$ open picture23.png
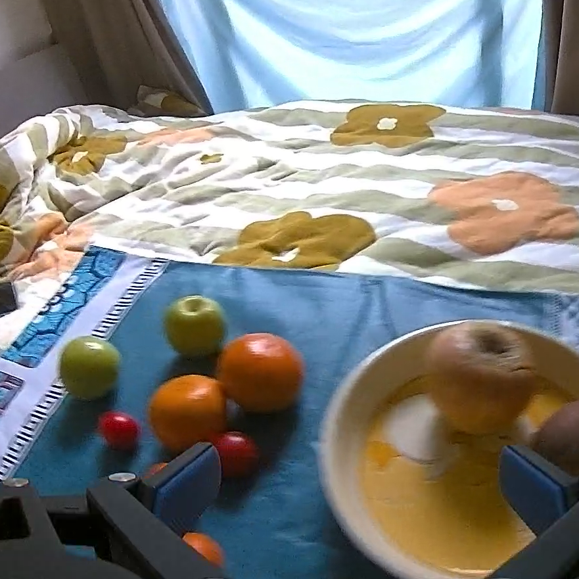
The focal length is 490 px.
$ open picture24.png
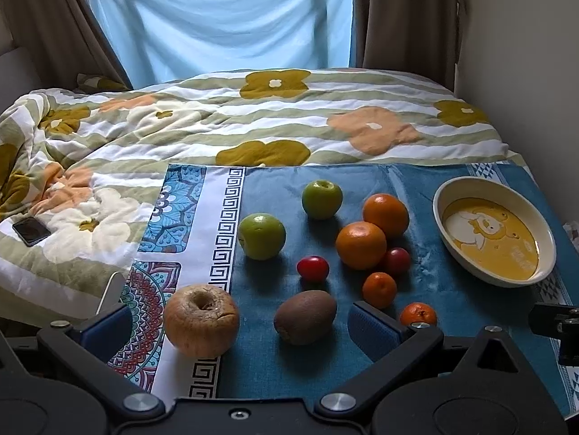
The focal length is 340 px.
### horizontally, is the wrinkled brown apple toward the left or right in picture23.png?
right

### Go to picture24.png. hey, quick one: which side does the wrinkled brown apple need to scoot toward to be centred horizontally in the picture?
right

